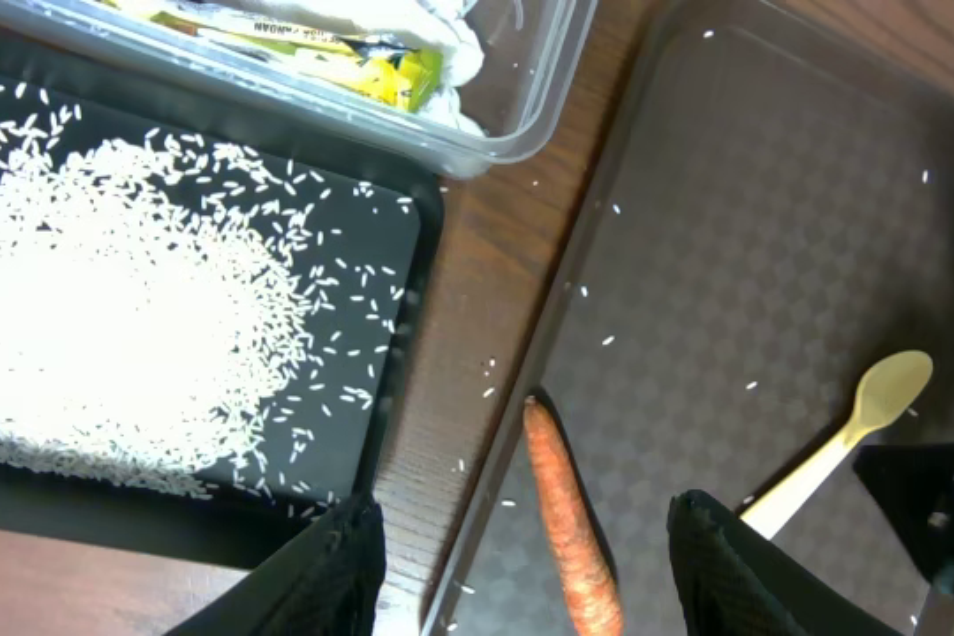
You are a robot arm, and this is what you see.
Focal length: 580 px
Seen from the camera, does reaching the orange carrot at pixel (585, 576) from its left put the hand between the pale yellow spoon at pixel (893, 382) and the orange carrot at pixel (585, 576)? No.
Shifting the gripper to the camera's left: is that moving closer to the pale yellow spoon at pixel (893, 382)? No.
